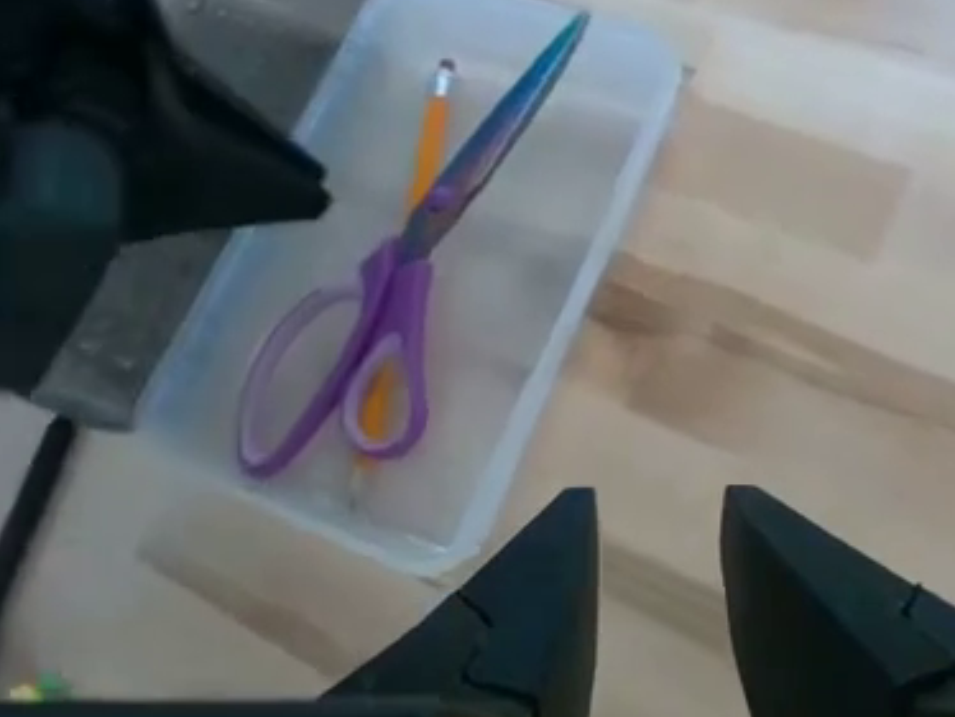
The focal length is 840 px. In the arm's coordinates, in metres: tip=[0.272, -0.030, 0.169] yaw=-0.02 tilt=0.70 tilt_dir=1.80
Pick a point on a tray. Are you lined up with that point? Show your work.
Tray: pixel (555, 241)
Spot straight below the gripper: (740, 613)
Offset right in the image ≈ -0.065 m
Offset up in the image ≈ 0.145 m
Image right, in the arm's axes = (cos(yaw), sin(yaw)) = (cos(-0.02), sin(-0.02)) = (1.000, -0.020)
Image up, in the arm's axes = (-sin(yaw), cos(yaw)) = (0.020, 1.000)
Move = offset right · image right + offset up · image up = -0.065 · (1.000, -0.020) + 0.145 · (0.020, 1.000) = (-0.062, 0.146) m
Goal = tip + move = (0.272, -0.030) + (-0.062, 0.146) = (0.210, 0.116) m
Distance to move = √((-0.062)² + 0.146²) = 0.159 m
Lined up (within 0.02 m)? 0.159 ≥ 0.02, so no
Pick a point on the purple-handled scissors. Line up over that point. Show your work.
Purple-handled scissors: pixel (402, 251)
Spot straight below the gripper: (740, 613)
Offset right in the image ≈ -0.125 m
Offset up in the image ≈ 0.141 m
Image right, in the arm's axes = (cos(yaw), sin(yaw)) = (cos(-0.02), sin(-0.02)) = (1.000, -0.020)
Image up, in the arm's axes = (-sin(yaw), cos(yaw)) = (0.020, 1.000)
Move = offset right · image right + offset up · image up = -0.125 · (1.000, -0.020) + 0.141 · (0.020, 1.000) = (-0.122, 0.143) m
Goal = tip + move = (0.272, -0.030) + (-0.122, 0.143) = (0.150, 0.113) m
Distance to move = √((-0.122)² + 0.143²) = 0.188 m
Lined up to begin with (within 0.02 m)? 0.188 ≥ 0.02, so no
